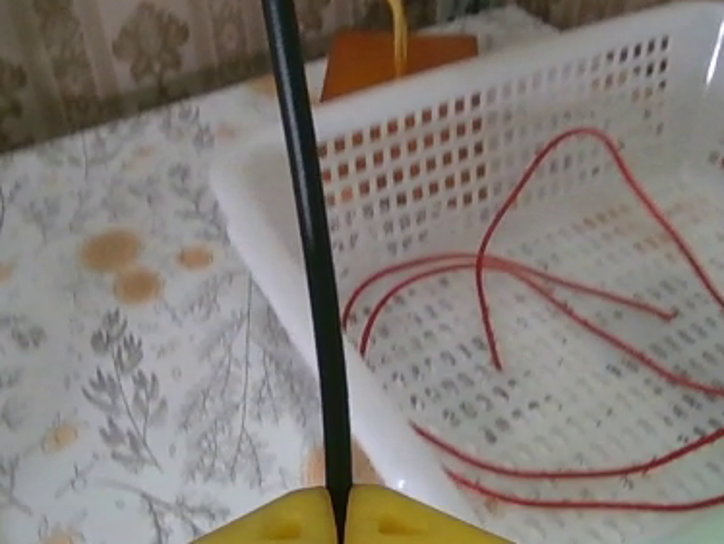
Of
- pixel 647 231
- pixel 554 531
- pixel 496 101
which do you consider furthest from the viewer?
pixel 647 231

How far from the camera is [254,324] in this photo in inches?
16.38

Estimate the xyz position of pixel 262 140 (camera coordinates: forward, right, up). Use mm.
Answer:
(362, -48, 64)

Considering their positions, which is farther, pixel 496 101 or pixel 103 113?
pixel 103 113

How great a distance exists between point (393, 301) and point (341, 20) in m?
0.40

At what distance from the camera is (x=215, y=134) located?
0.56 meters

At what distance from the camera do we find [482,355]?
0.39 metres

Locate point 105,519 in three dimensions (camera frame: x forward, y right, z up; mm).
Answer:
(332, -113, -109)

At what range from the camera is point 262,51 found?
2.274ft

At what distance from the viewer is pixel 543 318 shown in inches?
16.03

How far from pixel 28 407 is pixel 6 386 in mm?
21

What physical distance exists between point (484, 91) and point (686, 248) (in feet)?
0.49

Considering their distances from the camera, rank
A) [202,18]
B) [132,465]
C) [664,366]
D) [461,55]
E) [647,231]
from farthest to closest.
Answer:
[202,18], [461,55], [647,231], [664,366], [132,465]

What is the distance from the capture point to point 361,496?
8.7 centimetres

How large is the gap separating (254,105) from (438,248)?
226 mm

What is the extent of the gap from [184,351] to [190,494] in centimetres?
8.7

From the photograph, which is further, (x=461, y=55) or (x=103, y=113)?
(x=103, y=113)

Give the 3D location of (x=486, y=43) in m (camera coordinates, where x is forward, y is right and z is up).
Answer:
(0.655, 0.108, 0.199)

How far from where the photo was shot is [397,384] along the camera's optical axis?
378mm

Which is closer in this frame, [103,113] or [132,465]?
[132,465]

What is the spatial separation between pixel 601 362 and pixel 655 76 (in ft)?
0.63

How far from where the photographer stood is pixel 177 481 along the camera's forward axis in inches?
13.60

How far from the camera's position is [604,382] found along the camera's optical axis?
1.235 feet
